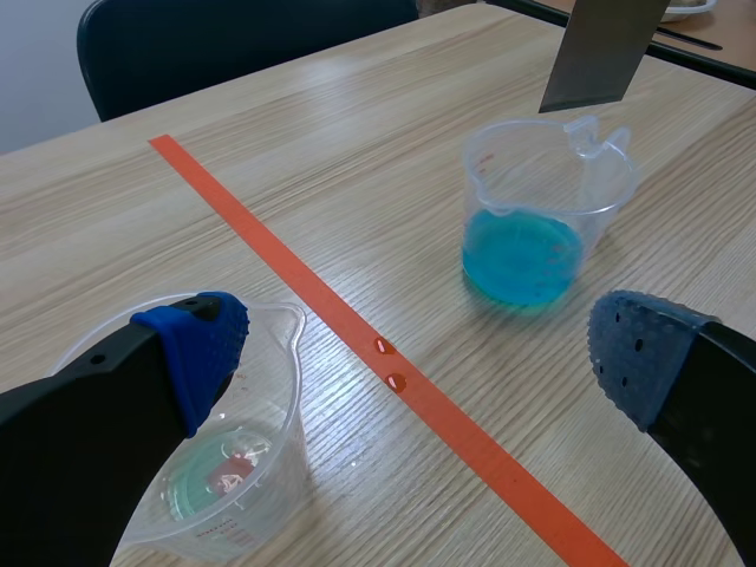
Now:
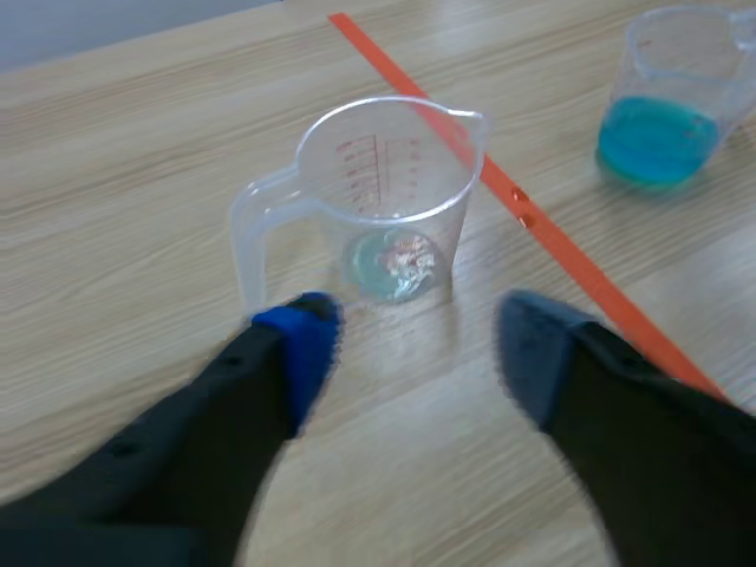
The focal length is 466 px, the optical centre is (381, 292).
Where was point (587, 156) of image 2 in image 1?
[454, 280]
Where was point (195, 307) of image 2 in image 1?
out of view
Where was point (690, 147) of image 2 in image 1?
[558, 270]
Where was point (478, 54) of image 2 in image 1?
[323, 169]
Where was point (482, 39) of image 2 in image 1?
[325, 150]
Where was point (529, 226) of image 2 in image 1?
[400, 389]
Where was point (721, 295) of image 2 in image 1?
[628, 443]
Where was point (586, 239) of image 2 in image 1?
[468, 395]
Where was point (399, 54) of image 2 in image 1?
[233, 179]
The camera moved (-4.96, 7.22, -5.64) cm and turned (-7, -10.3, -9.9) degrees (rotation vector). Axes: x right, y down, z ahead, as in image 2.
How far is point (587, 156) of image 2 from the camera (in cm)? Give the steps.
In image 1: (454, 280)
Lens distortion: small
Without the rotation = (454, 280) rotated by (7, 10.3, 9.9) degrees = (550, 242)
Parallax in y = 242 - 156 = 86 px
Pixels from centre = 242 - 292 = -50 px
Depth = (focal length * move down - pixels from centre * move ahead) / parallax = (466 * 7.22 - (-50) * (-5.64)) / 86 = (3364.52 - 282) / 86 = 3082.52 / 86 = 35.8 cm
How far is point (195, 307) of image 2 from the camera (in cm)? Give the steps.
In image 1: out of view, so can't triangulate
Estimated depth ~ 28.6 cm
